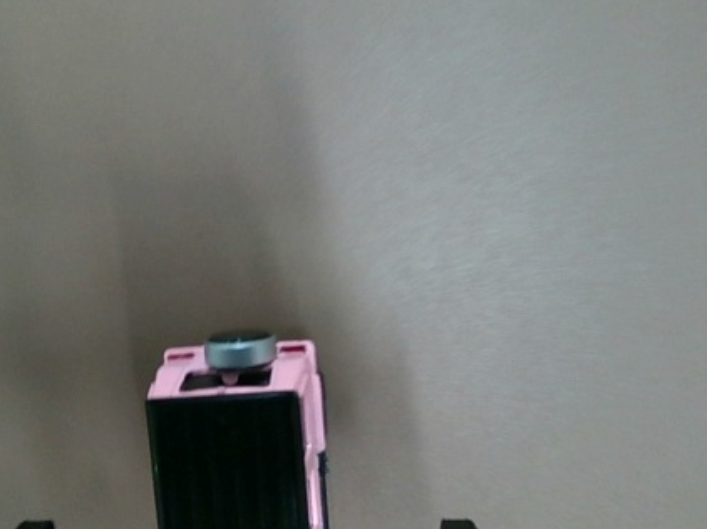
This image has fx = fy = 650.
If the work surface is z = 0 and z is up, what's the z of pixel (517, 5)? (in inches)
Its height is 0.0 inches.
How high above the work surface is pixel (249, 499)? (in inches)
Its height is 1.8 inches.
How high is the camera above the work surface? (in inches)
It's 8.6 inches up.
